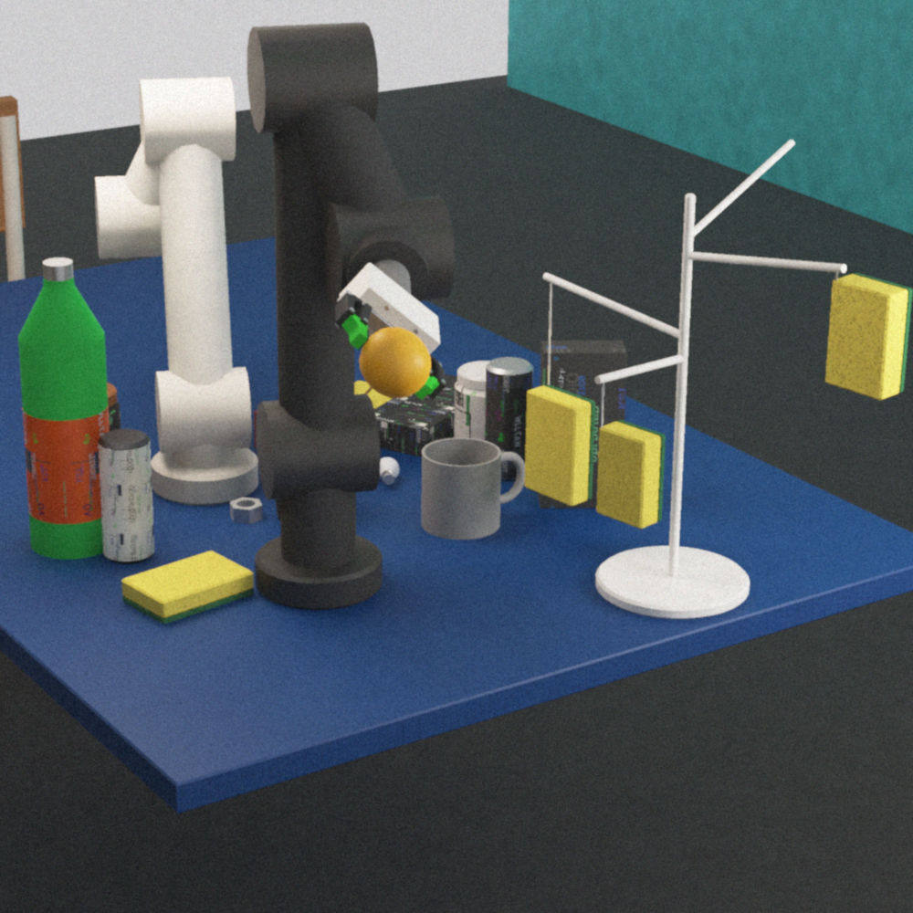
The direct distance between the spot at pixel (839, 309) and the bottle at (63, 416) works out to 0.8m.
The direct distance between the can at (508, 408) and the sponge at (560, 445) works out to 0.2m.
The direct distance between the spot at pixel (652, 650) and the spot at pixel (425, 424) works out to 0.6m.
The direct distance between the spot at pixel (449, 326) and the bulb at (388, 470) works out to 0.6m.
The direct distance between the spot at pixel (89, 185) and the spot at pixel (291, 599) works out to 4.4m.
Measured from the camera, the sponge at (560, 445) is 2.5m away.
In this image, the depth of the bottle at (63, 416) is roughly 2.4m.
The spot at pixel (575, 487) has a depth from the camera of 2.5m.
